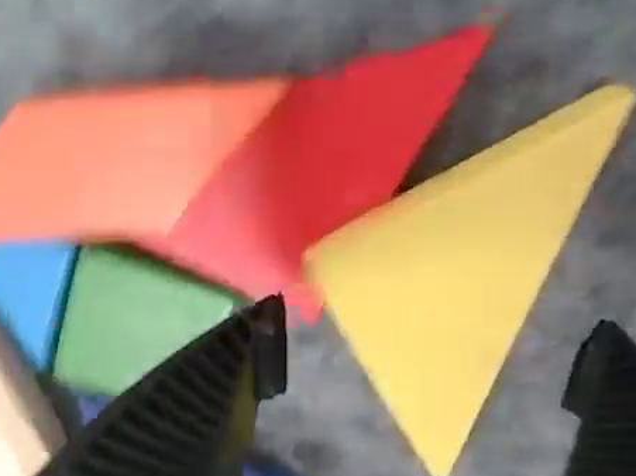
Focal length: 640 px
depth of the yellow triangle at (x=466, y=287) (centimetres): 11.7
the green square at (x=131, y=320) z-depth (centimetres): 13.8
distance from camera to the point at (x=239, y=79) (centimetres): 12.4
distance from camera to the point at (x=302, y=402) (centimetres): 15.4
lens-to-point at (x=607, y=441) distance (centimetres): 8.9
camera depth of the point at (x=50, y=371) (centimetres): 15.2
